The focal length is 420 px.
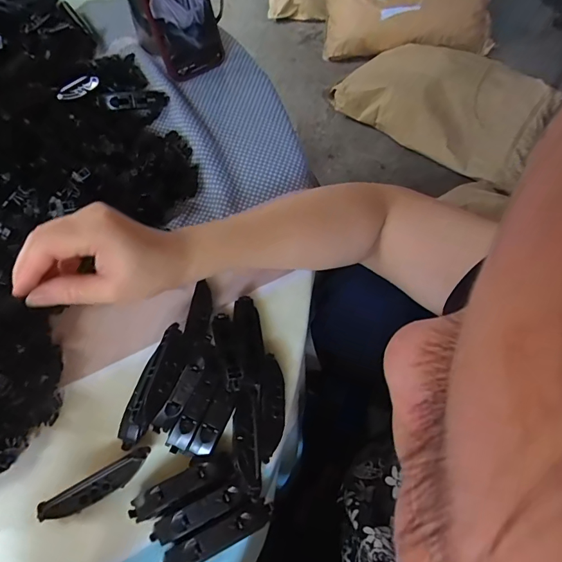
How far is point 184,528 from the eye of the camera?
29.0cm

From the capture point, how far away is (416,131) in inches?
61.09

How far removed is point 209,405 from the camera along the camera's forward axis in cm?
32.5

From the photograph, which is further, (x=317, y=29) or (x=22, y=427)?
(x=317, y=29)

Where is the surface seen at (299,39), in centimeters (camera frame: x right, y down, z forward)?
(8.8, -111.6, 195.2)

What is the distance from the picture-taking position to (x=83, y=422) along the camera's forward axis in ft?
1.093

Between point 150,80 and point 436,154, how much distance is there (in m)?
1.274

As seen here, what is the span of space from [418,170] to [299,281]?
132.5 centimetres

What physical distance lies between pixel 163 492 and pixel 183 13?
495mm

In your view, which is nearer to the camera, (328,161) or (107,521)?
(107,521)

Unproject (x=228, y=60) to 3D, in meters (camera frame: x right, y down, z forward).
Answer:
(-0.068, -0.287, 0.548)

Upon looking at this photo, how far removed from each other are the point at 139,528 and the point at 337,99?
1595mm

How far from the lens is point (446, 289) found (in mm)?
337

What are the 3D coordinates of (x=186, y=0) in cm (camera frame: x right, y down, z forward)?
(-10.7, -32.0, 48.2)

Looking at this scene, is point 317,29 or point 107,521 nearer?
point 107,521

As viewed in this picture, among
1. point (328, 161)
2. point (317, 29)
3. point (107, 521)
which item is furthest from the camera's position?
point (317, 29)

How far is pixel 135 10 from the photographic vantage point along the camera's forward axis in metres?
0.514

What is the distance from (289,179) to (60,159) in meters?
0.223

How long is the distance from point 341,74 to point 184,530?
1.889 m

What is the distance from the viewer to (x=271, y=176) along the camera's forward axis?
0.454 m

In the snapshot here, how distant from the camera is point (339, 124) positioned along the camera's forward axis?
1617mm

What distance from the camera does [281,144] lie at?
478mm

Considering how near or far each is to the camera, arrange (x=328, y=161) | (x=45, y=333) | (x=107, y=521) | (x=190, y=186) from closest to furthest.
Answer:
(x=107, y=521) → (x=45, y=333) → (x=190, y=186) → (x=328, y=161)
